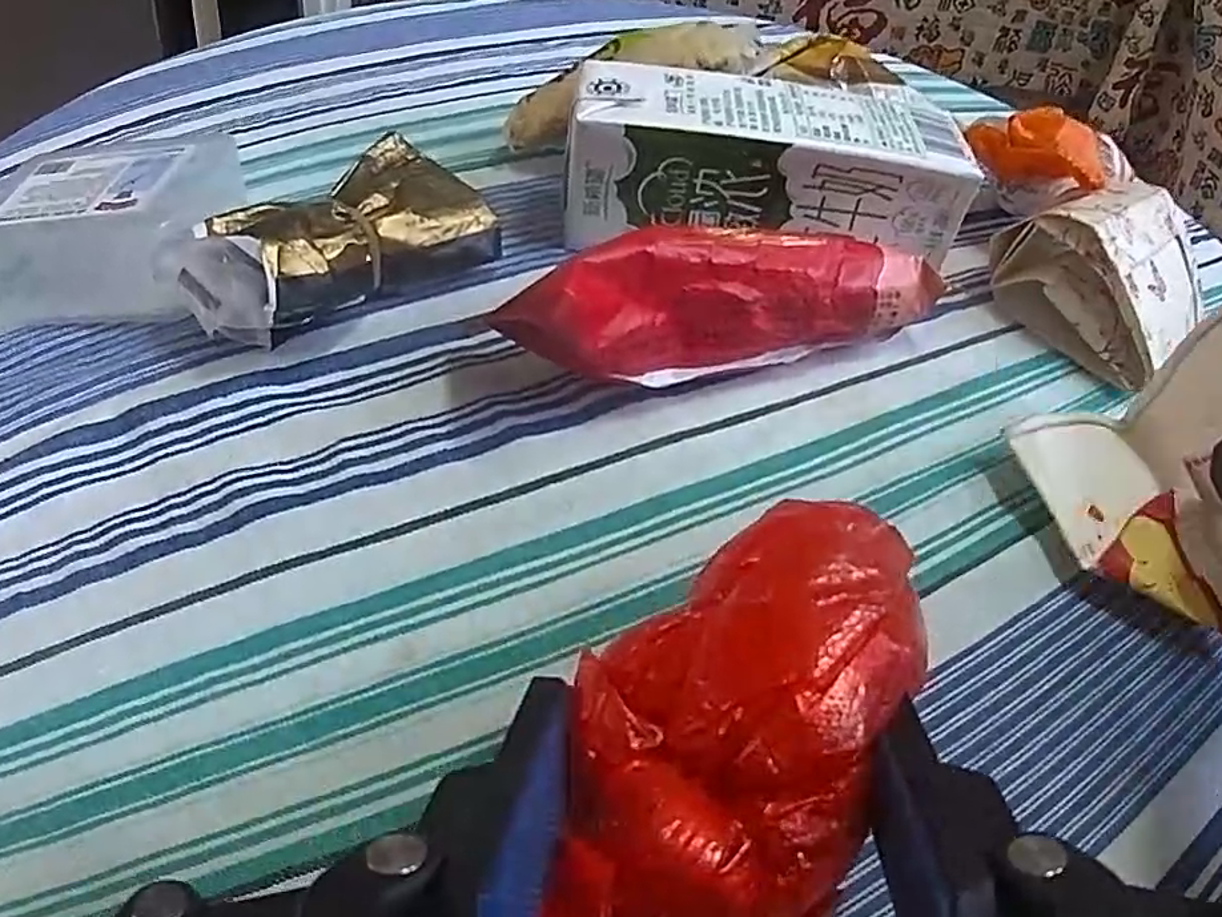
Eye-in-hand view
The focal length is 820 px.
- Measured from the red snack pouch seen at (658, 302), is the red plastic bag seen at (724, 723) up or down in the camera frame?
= down
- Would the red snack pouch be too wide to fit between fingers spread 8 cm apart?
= no
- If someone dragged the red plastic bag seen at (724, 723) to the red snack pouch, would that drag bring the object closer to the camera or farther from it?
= farther
